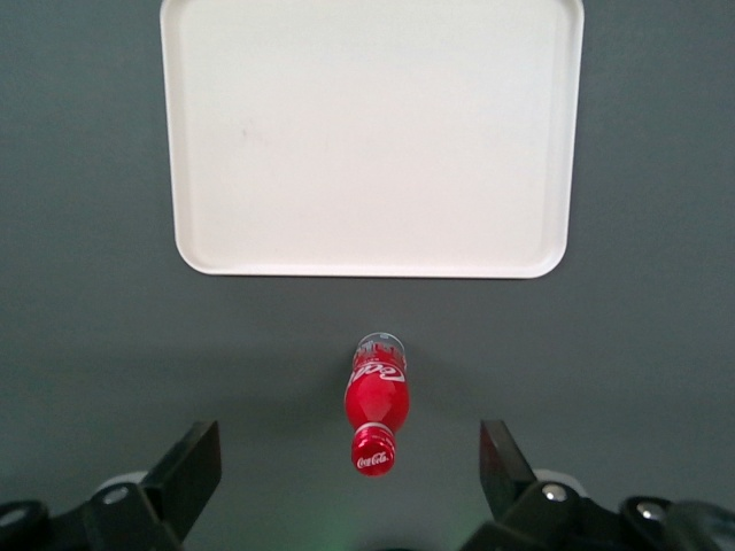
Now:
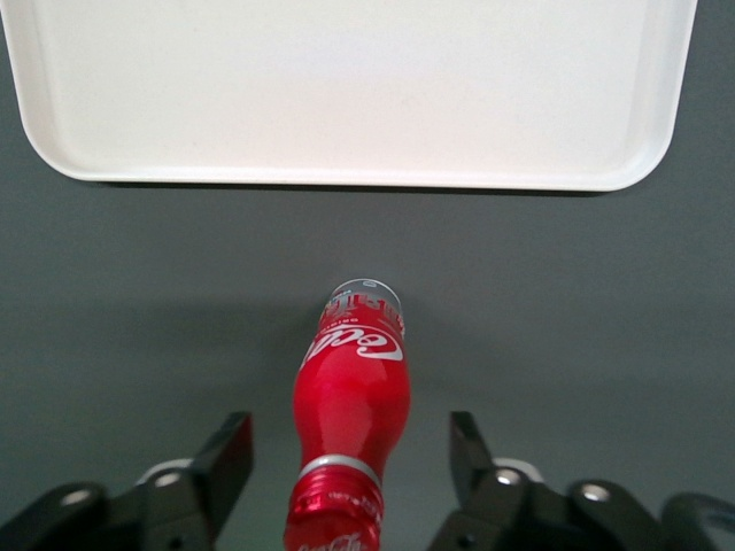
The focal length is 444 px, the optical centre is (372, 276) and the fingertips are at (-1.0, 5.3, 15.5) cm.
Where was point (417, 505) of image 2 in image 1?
[417, 490]
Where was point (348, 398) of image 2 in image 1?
[376, 399]
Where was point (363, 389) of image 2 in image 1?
[383, 394]
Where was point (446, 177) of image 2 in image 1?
[431, 269]
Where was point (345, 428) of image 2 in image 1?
[375, 411]
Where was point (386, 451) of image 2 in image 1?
[397, 427]
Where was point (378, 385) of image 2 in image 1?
[390, 392]
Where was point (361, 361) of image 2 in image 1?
[382, 381]
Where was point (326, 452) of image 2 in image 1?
[368, 421]
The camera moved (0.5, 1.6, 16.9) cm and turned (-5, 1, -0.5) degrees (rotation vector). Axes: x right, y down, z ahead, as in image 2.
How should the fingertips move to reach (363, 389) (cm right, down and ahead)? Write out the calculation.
In image 1: (383, 394)
Lens distortion: small
With the camera's turn undone = (383, 394) rotated by (5, -1, 0.5) degrees = (374, 353)
Shift in y = 353 - 389 = -36 px
Pixels from centre = 353 - 276 = 77 px
Depth = (focal length * move down - pixels from centre * move ahead) / shift = (444 * 1.6 - 77 * 16.9) / (-36) = (710.4 - 1301.3) / (-36) = -590.9 / (-36) = 16.4 cm
Right of the camera = (x - centre x) * depth / focal length = (363 - 372) * 16.4 / 444 = -0.3 cm
Down from the camera = (y - centre y) * depth / focal length = (389 - 276) * 16.4 / 444 = 4.2 cm
From the fingertips = (right, down, depth) - fingertips = (-0.3, 4.2, 16.4) - (-1.0, 5.3, 15.5) = (0.7, -1.1, 0.9) cm
Between the fingers? maybe
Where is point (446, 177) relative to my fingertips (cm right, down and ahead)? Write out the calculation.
In image 1: (431, 269)
Lens distortion: small
With the camera's turn undone = (431, 269) rotated by (5, -1, 0.5) degrees = (424, 231)
Shift in y = 231 - 177 = 54 px
Pixels from centre = 231 - 276 = -45 px
Depth = (focal length * move down - pixels from centre * move ahead) / shift = (444 * 1.6 - (-45) * 16.9) / 54 = (710.4 - (-760.5)) / 54 = 1470.9 / 54 = 27.2 cm
Right of the camera = (x - centre x) * depth / focal length = (446 - 372) * 27.2 / 444 = 4.5 cm
Down from the camera = (y - centre y) * depth / focal length = (177 - 276) * 27.2 / 444 = -6.1 cm
From the fingertips = (right, down, depth) - fingertips = (4.5, -6.1, 27.2) - (-1.0, 5.3, 15.5) = (5.5, -11.4, 11.7) cm
Between the fingers? no
